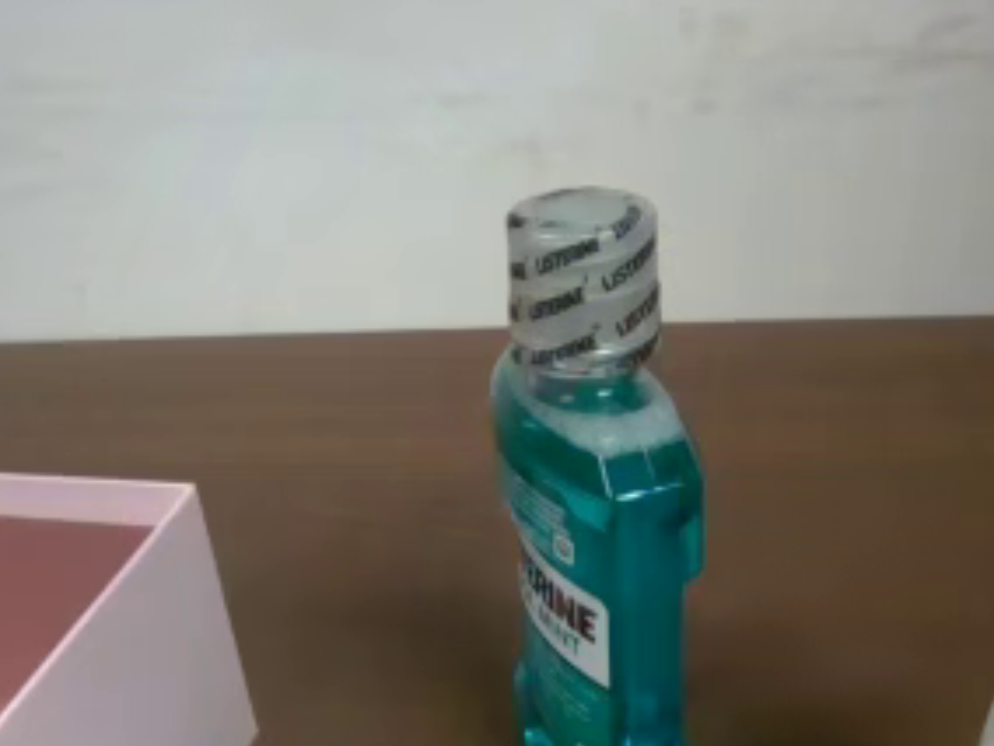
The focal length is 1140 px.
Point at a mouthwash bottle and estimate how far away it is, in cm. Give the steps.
Location: (593, 443)
Endpoints: (521, 550), (703, 535)
Apparent span = √((703 - 521)² + (550 - 535)²) = 183 px
True span ≈ 4.2 cm
Distance = focal length · true span / apparent span = 1140 · 4.2 / 183 = 26.2 cm
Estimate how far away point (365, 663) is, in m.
0.388
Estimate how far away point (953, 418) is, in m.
0.507
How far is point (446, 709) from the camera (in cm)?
36.5
